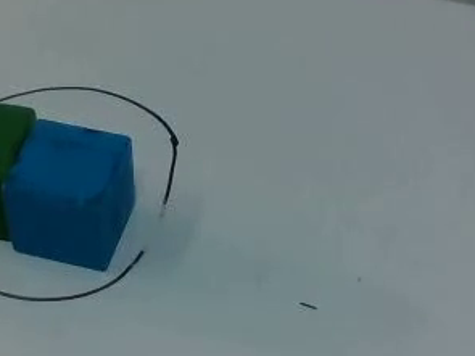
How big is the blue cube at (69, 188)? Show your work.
Actual size ≈ 6.7 cm
Edges: (53, 260), (84, 128)
Size in pixels = sqrt((84 - 53)^2 + (260 - 128)^2) = 136 px
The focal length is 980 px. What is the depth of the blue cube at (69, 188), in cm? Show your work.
Depth = focal length * actual size / size in pixels = 980 * 6.7 / 136 = 48.3 cm
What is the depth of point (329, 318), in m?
0.47
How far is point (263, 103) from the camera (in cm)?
57.2
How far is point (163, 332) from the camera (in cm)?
46.7
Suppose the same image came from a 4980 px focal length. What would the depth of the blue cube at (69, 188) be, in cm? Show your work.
Depth = focal length * actual size / size in pixels = 4980 * 6.7 / 136 = 245.3 cm
